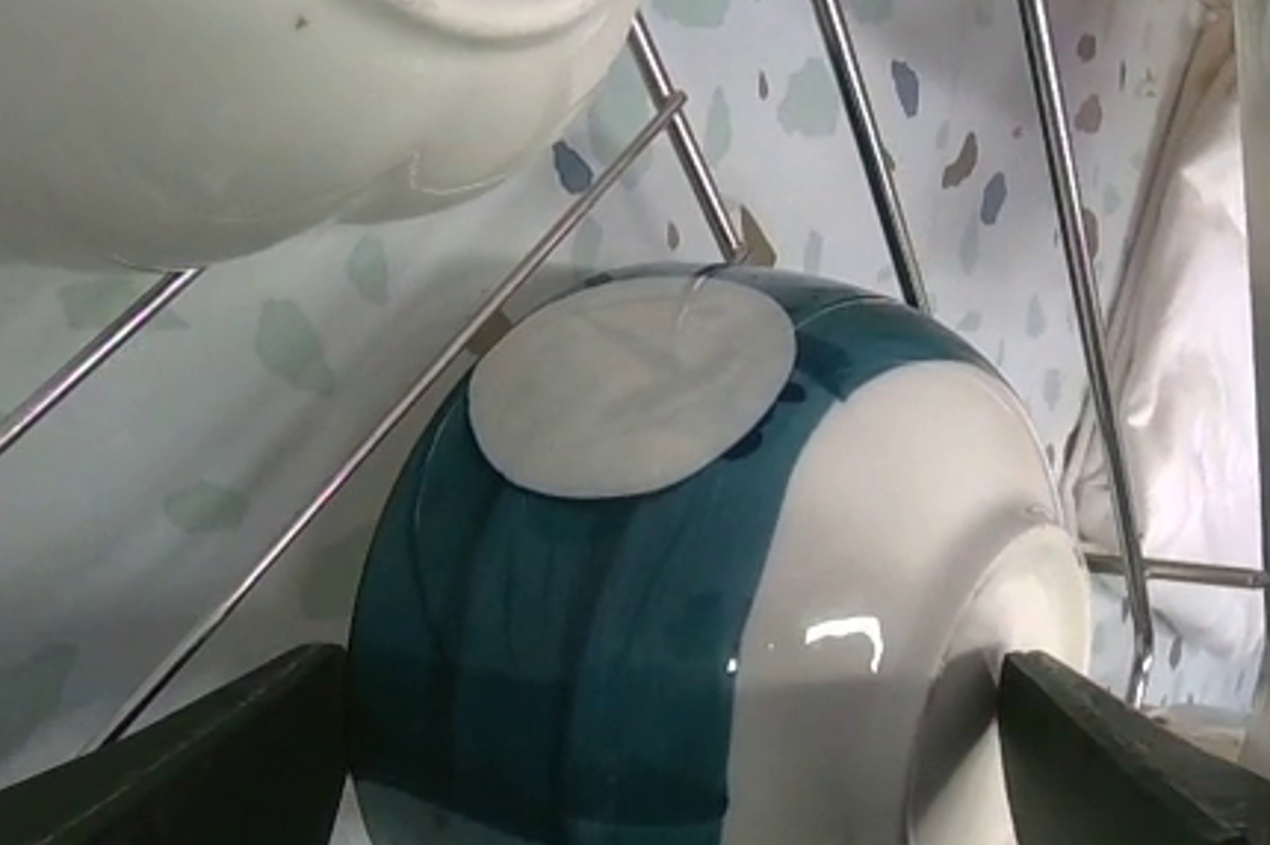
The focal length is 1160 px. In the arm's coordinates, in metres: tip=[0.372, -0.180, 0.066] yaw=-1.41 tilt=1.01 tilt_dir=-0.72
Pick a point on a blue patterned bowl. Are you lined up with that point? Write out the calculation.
Blue patterned bowl: pixel (722, 545)
Going straight down, the gripper lands at: (672, 672)
Offset right in the picture ≈ -0.010 m (measured parallel to the ground, though from here the point appears right of the landing spot)
Offset up in the picture ≈ 0.024 m
Picture right, in the arm's axes = (cos(yaw), sin(yaw)) = (cos(-1.41), sin(-1.41)) = (0.160, -0.987)
Picture up, in the arm's axes = (-sin(yaw), cos(yaw)) = (0.987, 0.160)
Move = offset right × picture right + offset up × picture up = -0.010 × (0.160, -0.987) + 0.024 × (0.987, 0.160) = (0.022, 0.014) m
Goal = tip + move = (0.372, -0.180) + (0.022, 0.014) = (0.394, -0.166) m
Distance to move = √(0.022² + 0.014²) = 0.026 m
Lined up (within 0.02 m)? 0.026 ≥ 0.02, so no
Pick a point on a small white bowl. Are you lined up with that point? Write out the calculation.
Small white bowl: pixel (158, 16)
Going straight down, the gripper lands at: (672, 672)
Offset right in the picture ≈ -0.059 m
Offset up in the picture ≈ 0.073 m
Picture right, in the arm's axes = (cos(yaw), sin(yaw)) = (cos(-1.41), sin(-1.41)) = (0.160, -0.987)
Picture up, in the arm's axes = (-sin(yaw), cos(yaw)) = (0.987, 0.160)
Move = offset right × picture right + offset up × picture up = -0.059 × (0.160, -0.987) + 0.073 × (0.987, 0.160) = (0.063, 0.070) m
Goal = tip + move = (0.372, -0.180) + (0.063, 0.070) = (0.435, -0.110) m
Distance to move = √(0.063² + 0.070²) = 0.094 m
Lined up (within 0.02 m)? 0.094 ≥ 0.02, so no
